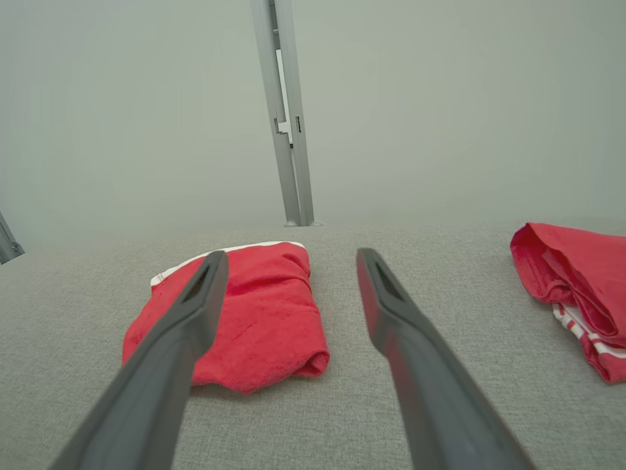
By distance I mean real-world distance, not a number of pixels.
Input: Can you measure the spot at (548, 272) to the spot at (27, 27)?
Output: about 1157mm
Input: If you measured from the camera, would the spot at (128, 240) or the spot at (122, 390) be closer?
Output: the spot at (122, 390)
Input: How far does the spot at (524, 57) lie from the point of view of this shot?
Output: about 631mm
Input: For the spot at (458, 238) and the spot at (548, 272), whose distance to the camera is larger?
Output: the spot at (458, 238)
